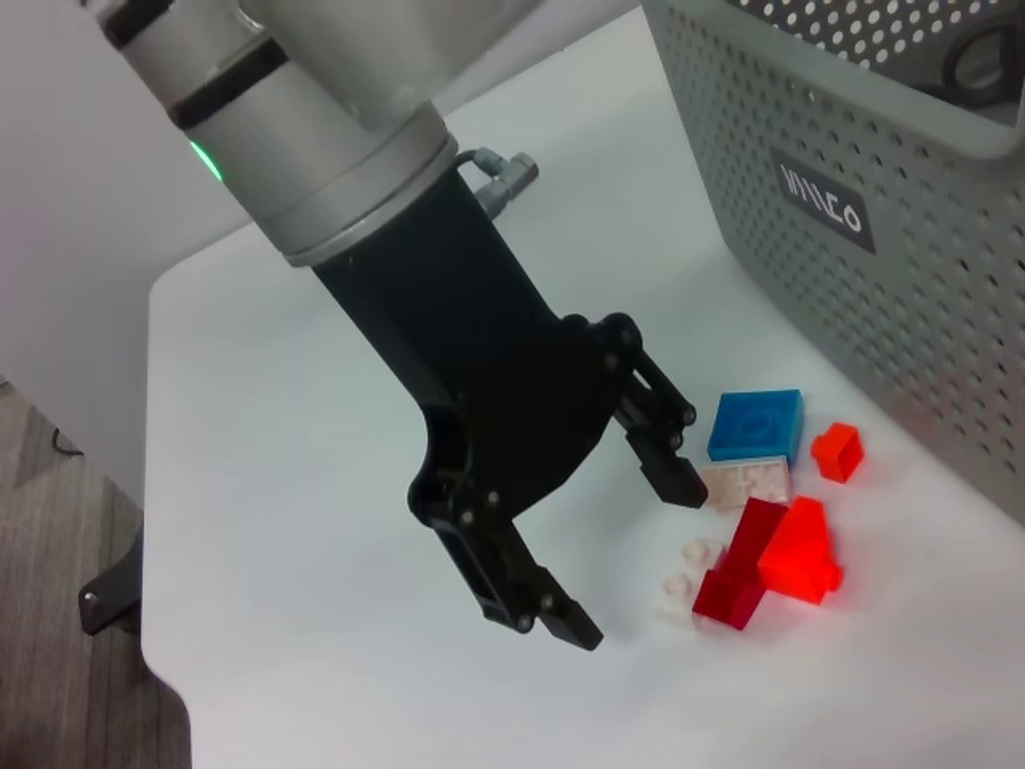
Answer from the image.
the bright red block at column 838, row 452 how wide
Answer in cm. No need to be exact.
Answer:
2
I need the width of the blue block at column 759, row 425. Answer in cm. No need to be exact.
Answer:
3
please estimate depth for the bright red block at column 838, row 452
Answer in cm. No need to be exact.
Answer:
35
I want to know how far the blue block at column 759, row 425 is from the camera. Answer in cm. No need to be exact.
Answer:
38
